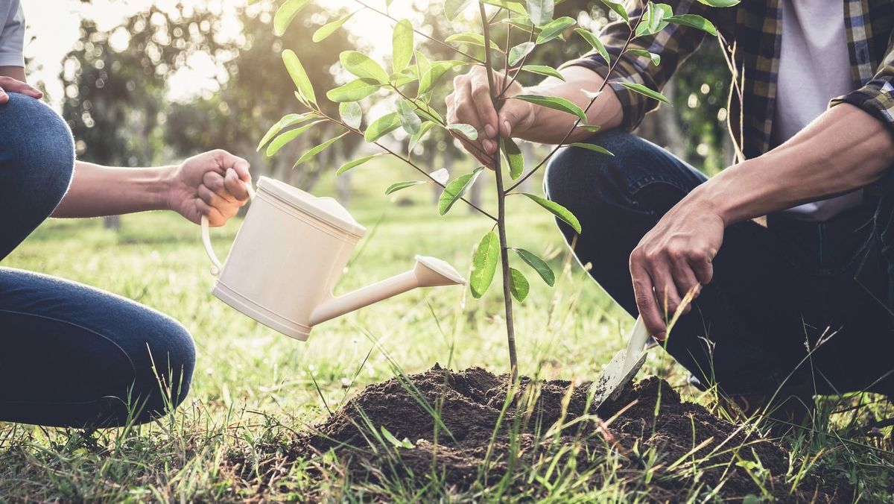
[request] Which of these is bigger in the real scene: the watering can spout located at (389, 288) or the cream watering can located at (303, 262)?
[reply] the cream watering can
[request] Report the depth value at the cream watering can located at (303, 262).
[reply] approximately 1.31 m
